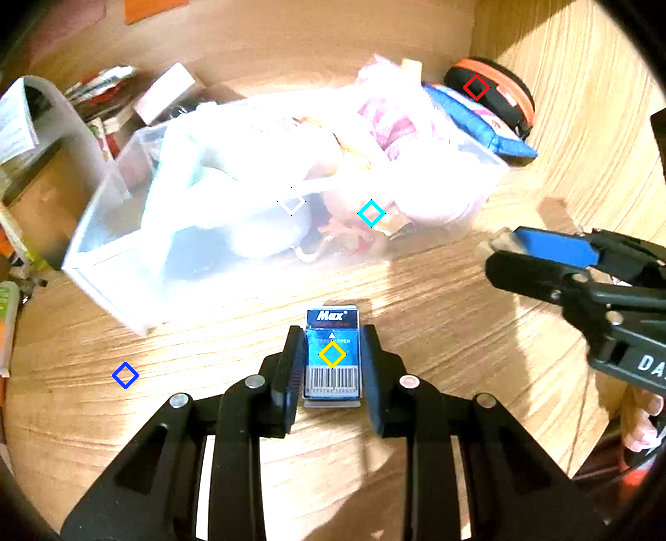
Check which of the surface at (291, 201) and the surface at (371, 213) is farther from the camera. The surface at (371, 213)
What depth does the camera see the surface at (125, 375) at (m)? 0.113 m
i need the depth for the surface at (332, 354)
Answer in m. 0.118 m
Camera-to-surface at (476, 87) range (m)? 0.247 m
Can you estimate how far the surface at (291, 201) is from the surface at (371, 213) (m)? 0.044 m
